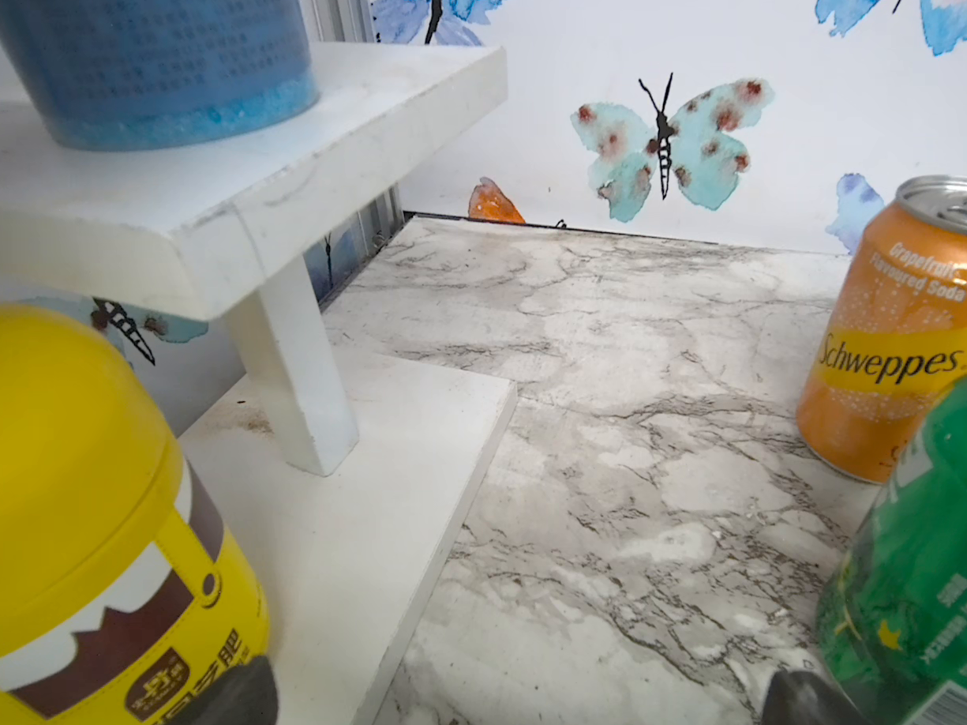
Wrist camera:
fingers-to-orange can at (958, 269) vertical offset, tool frame = 41 mm up
gripper advance to level with the orange can at (958, 269) = 119 mm
sideways alignment to the orange can at (958, 269) = 152 mm to the right
